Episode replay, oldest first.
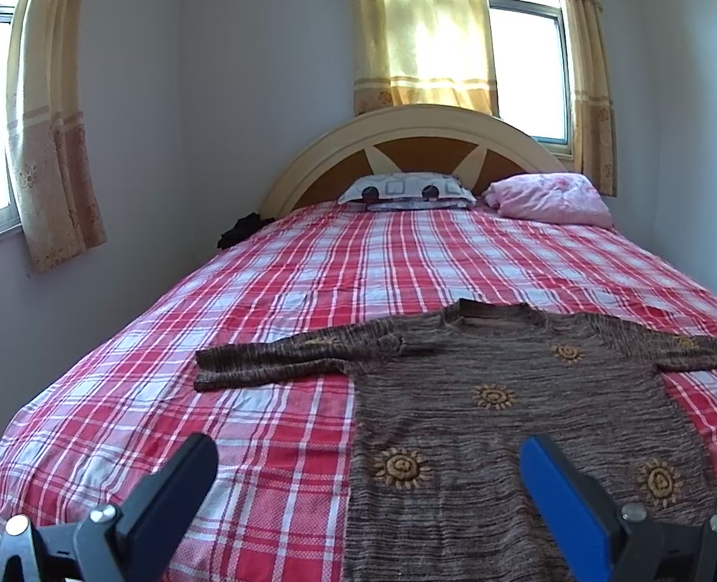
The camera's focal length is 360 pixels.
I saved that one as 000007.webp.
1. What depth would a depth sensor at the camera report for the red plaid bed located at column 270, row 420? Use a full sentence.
The red plaid bed located at column 270, row 420 is at a depth of 15.4 inches.
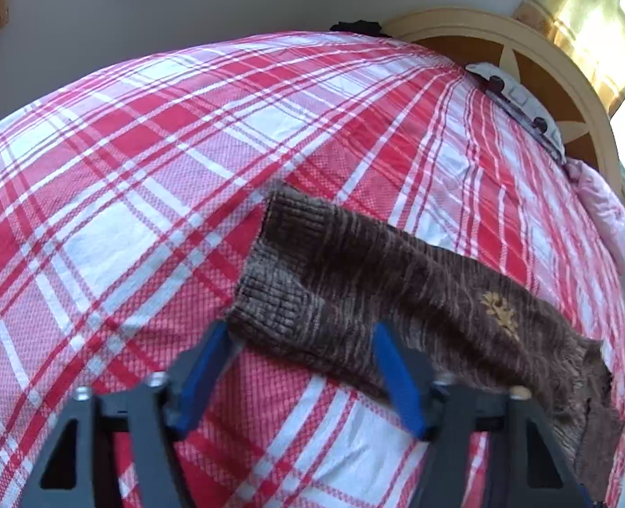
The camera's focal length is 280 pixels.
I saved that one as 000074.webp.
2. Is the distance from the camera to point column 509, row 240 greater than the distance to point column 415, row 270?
yes
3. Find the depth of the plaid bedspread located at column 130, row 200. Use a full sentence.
Seen from the camera, the plaid bedspread located at column 130, row 200 lies at a depth of 5.1 inches.
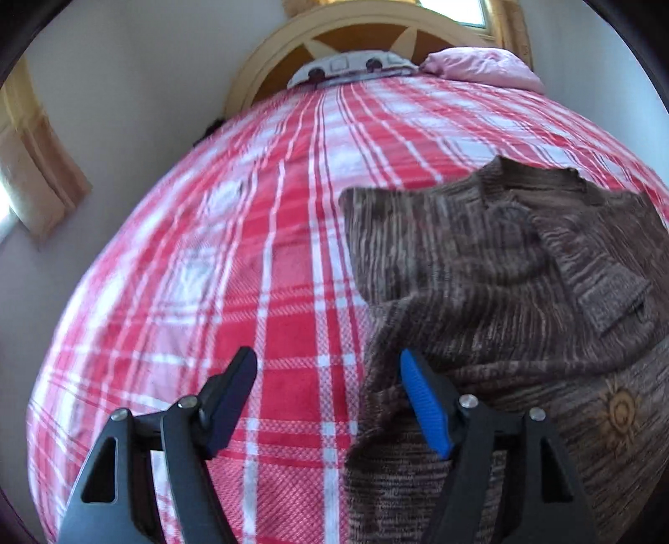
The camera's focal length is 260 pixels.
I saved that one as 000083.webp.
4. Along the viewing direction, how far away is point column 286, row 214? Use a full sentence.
The camera sees point column 286, row 214 at a depth of 9.5 inches.
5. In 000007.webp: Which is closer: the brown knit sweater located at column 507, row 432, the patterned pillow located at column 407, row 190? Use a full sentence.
Between the brown knit sweater located at column 507, row 432 and the patterned pillow located at column 407, row 190, the one that comes first in depth is the brown knit sweater.
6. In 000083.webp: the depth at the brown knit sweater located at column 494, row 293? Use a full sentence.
The camera sees the brown knit sweater located at column 494, row 293 at a depth of 4.5 inches.
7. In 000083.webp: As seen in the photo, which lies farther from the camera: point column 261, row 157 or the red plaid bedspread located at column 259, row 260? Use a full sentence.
Checking point column 261, row 157 against the red plaid bedspread located at column 259, row 260, the farther from the camera turns out to be point column 261, row 157.
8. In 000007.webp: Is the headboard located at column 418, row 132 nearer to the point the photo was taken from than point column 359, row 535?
no
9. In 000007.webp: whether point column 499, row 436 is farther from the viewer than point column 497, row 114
no
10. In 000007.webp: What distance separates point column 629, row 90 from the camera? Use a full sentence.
Point column 629, row 90 has a depth from the camera of 59.5 inches.
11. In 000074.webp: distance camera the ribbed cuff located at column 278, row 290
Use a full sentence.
The estimated depth of the ribbed cuff located at column 278, row 290 from the camera is 4.9 inches.
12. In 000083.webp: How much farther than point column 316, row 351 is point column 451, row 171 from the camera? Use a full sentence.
How much farther point column 451, row 171 is than point column 316, row 351 from the camera: 3.0 inches.
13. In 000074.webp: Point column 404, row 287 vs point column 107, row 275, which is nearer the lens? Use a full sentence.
Depth-wise, of point column 404, row 287 and point column 107, row 275, the nearer is point column 107, row 275.
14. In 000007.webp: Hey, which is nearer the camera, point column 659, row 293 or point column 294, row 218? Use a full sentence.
The nearer to the camera, of point column 659, row 293 and point column 294, row 218, is point column 659, row 293.
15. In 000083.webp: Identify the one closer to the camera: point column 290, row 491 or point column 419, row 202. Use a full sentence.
Measured from the camera, the closer of point column 290, row 491 and point column 419, row 202 is point column 290, row 491.
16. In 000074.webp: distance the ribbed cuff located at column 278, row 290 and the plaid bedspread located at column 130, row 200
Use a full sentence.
The straight-line distance between the ribbed cuff located at column 278, row 290 and the plaid bedspread located at column 130, row 200 is 3.9 inches.
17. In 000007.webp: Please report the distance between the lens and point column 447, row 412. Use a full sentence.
The camera sees point column 447, row 412 at a depth of 15.0 inches.
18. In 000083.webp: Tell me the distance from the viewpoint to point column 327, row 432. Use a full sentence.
The distance from the camera to point column 327, row 432 is 4.4 inches.
